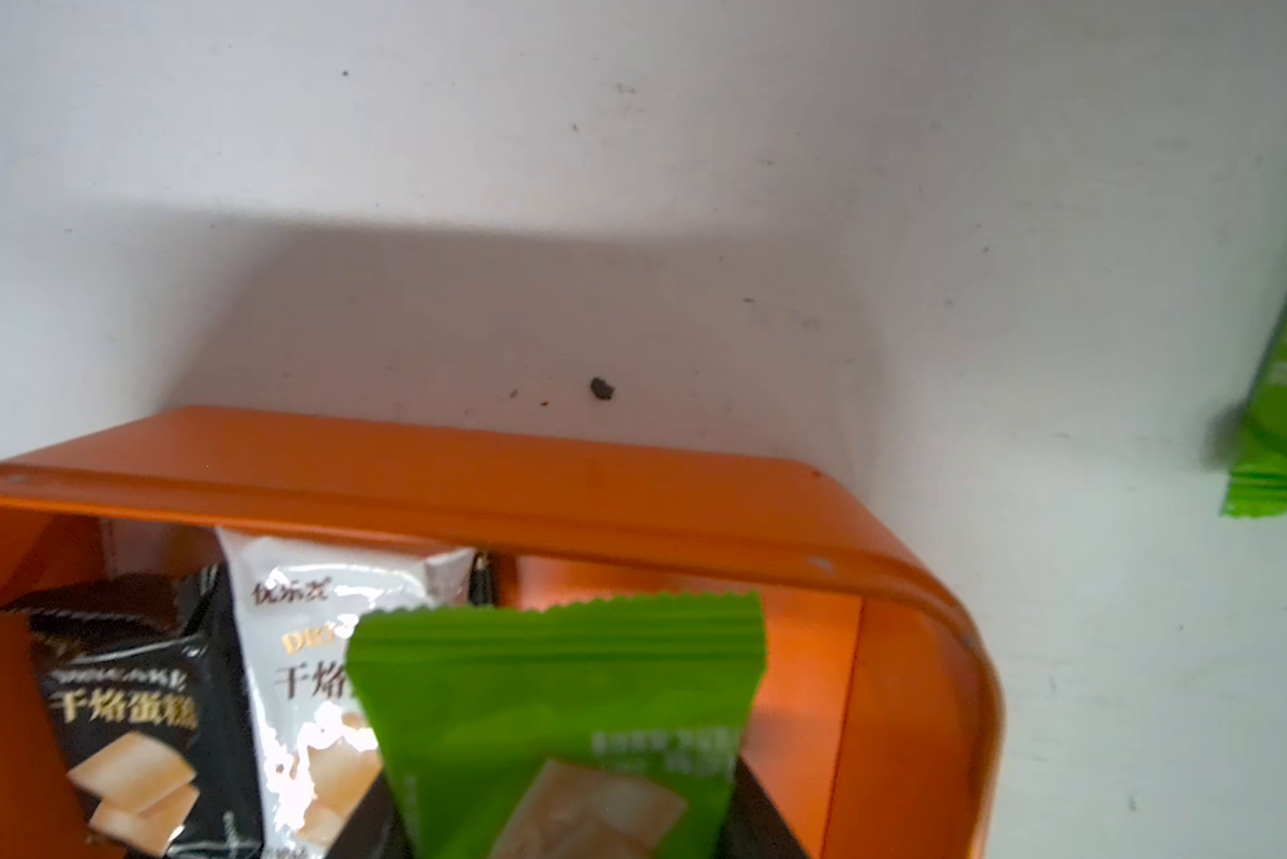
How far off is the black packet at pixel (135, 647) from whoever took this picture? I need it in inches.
approx. 5.1 inches

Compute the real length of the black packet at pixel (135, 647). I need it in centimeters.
approx. 6.1 centimeters

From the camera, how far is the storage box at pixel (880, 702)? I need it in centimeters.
approx. 14.1 centimeters

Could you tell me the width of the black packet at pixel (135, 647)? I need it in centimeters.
approx. 4.2 centimeters

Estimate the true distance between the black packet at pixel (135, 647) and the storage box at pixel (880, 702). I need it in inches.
approx. 6.2 inches

